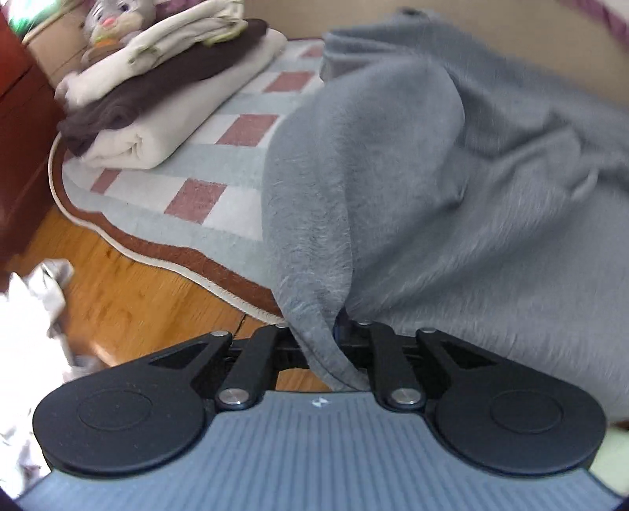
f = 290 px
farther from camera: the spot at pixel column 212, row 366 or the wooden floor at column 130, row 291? The wooden floor at column 130, row 291
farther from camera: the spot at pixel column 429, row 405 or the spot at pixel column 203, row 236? The spot at pixel column 203, row 236
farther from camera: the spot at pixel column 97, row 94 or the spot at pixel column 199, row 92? The spot at pixel column 199, row 92
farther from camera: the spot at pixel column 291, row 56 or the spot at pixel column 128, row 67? The spot at pixel column 291, row 56
